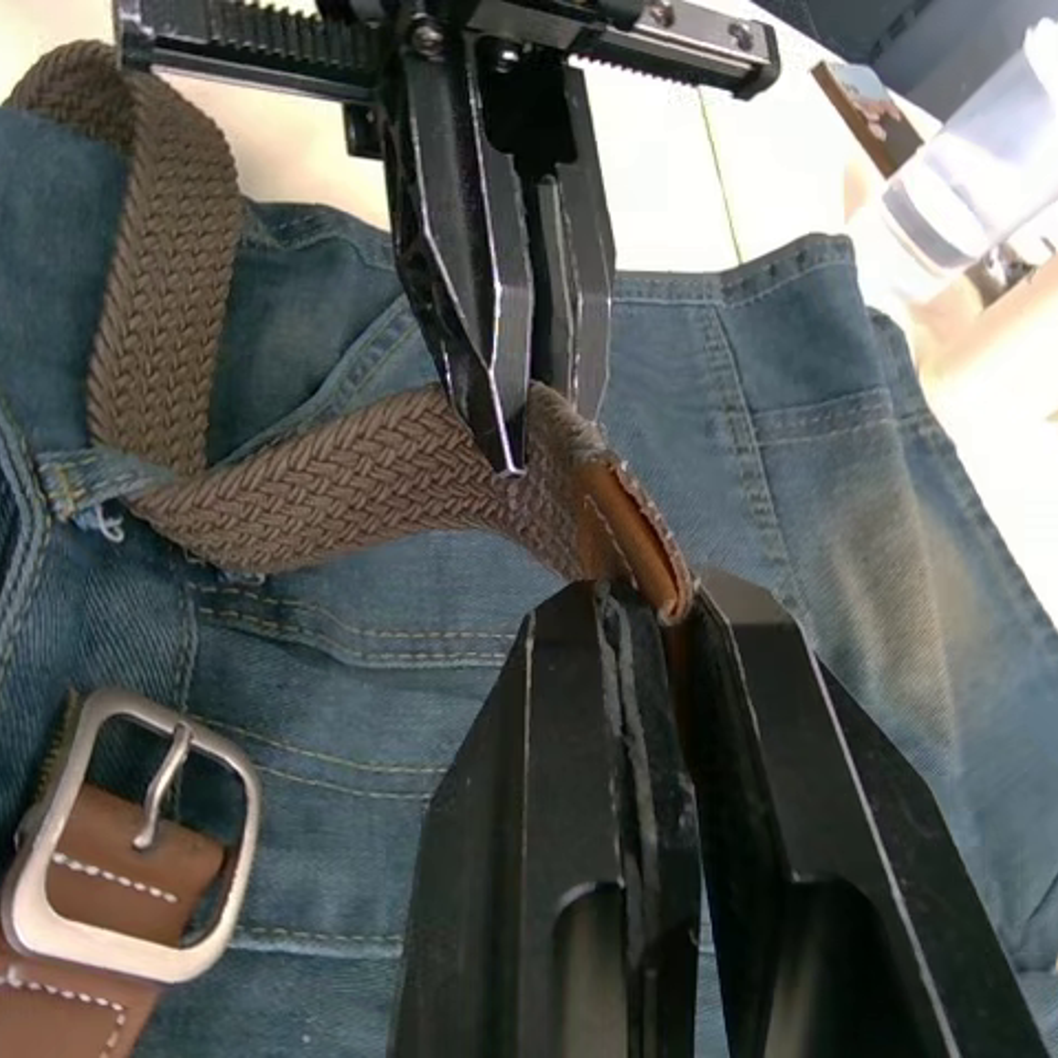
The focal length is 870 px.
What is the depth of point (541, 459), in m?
0.126
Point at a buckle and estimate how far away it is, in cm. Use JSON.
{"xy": [36, 926], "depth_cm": 11.8}
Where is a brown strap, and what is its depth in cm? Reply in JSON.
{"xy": [12, 1003], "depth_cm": 11.7}
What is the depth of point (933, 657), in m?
0.305
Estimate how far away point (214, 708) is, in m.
0.181
